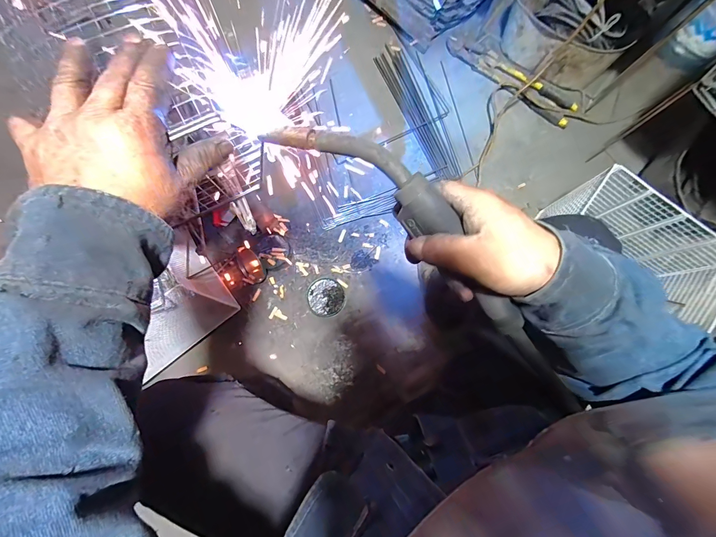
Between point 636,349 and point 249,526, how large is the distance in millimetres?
422

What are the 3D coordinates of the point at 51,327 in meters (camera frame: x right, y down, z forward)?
(-0.157, 0.030, 0.162)

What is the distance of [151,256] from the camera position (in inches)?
8.70

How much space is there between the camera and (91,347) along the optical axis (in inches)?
7.03

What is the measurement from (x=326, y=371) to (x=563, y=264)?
2.160ft

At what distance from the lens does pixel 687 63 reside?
0.892 meters

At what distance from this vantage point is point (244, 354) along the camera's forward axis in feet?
2.589

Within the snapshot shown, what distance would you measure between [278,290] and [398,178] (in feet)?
2.085

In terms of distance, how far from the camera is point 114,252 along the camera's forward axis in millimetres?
189

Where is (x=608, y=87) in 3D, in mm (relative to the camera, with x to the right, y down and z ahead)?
(714, -516, 900)

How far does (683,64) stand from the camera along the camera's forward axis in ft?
2.953

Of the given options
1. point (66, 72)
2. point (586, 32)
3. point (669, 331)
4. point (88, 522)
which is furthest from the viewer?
point (586, 32)

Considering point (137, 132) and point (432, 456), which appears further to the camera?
point (432, 456)

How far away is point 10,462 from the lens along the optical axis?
0.472ft

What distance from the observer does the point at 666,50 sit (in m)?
0.893

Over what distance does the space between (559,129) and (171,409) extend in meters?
1.103

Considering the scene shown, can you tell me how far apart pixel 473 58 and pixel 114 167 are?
1030mm

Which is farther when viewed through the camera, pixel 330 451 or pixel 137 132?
pixel 330 451

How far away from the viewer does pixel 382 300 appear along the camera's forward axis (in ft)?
2.665

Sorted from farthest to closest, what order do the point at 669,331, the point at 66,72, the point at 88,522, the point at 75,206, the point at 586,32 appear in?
the point at 586,32
the point at 669,331
the point at 66,72
the point at 75,206
the point at 88,522

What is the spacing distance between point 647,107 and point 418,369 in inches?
40.59

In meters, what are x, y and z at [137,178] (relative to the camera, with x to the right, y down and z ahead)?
(-0.142, -0.058, 0.204)

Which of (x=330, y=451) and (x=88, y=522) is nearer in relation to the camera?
(x=88, y=522)
